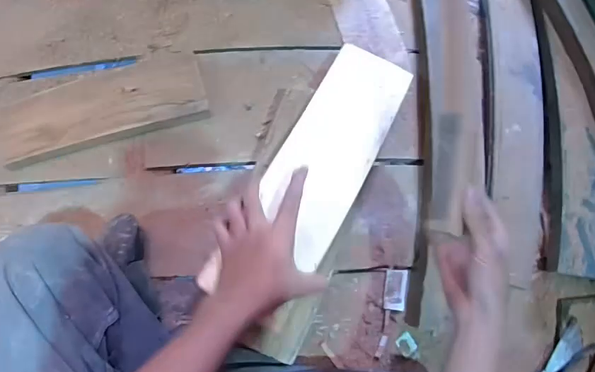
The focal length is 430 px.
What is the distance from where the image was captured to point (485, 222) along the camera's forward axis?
389 mm

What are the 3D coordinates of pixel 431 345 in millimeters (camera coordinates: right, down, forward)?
(217, 229, 614)

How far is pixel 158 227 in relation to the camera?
1.941ft

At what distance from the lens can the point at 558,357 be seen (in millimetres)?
620

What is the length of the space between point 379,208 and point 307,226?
18.5 centimetres

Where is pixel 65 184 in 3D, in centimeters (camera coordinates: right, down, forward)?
(-35.1, -0.9, 59.4)

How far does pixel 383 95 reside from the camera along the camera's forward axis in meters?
0.568

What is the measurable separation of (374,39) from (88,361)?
0.634 meters

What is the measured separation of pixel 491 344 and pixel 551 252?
1.237 ft

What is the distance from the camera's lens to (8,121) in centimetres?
55.7

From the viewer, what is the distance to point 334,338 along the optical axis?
0.591m

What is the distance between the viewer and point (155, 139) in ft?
2.004

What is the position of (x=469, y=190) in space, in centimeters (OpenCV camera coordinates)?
(16.7, 0.0, 39.4)

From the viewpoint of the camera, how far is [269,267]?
0.404 metres

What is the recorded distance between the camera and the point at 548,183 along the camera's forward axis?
689 millimetres
